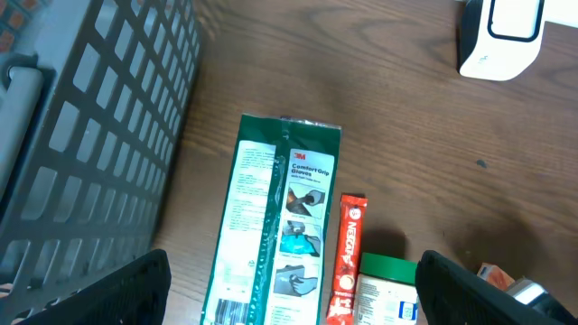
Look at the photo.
Which way, left or right, should the red packet at (354, 204) be dragged across the image to reach the long green glove package at (265, 281)?

Left.

In the image, to move the long green glove package at (265, 281) to the red packet at (354, 204), is the direction down or up?

Up.

